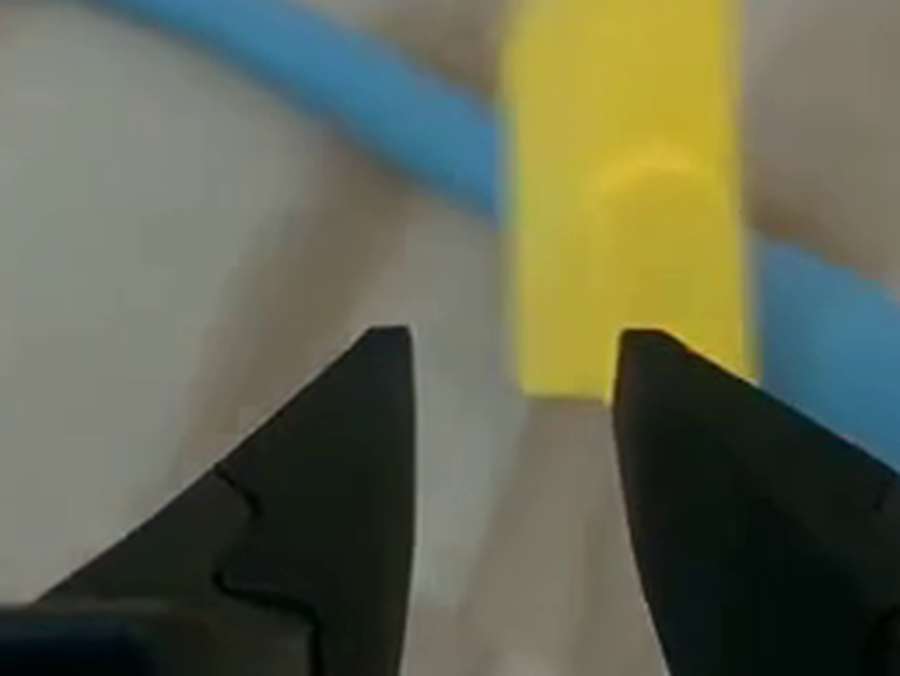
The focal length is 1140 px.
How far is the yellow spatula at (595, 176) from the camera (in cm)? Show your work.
Real span ≈ 3.0 cm
Edges: (510, 181), (741, 169)
Apparent span = √((741 − 510)² + (181 − 169)²) = 231 px
Distance from the camera = focal length × real span / apparent span = 1140 × 3.0 / 231 = 14.8 cm
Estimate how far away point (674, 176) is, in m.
0.15
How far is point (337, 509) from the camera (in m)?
0.07
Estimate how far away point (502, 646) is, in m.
0.17
